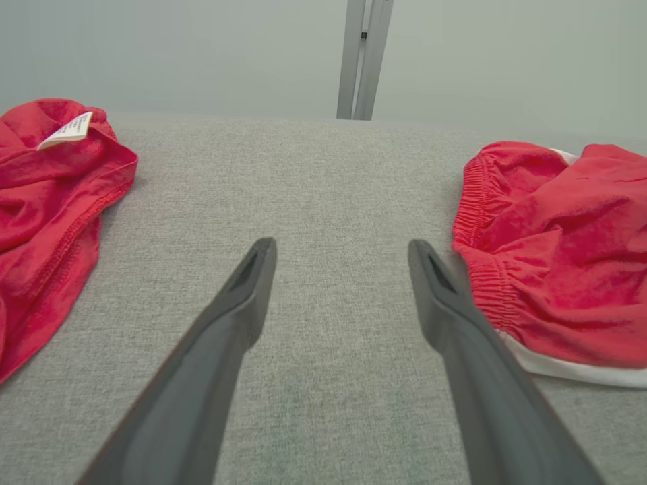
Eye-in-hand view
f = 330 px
The depth at the spot at pixel (205, 248) is 8.2 in.
The depth at the spot at pixel (630, 301) is 7.1 in.
The depth at the spot at pixel (222, 106) is 26.0 in.
The depth at the spot at pixel (364, 289) is 7.7 in.
The depth at the spot at pixel (441, 85) is 26.6 in.
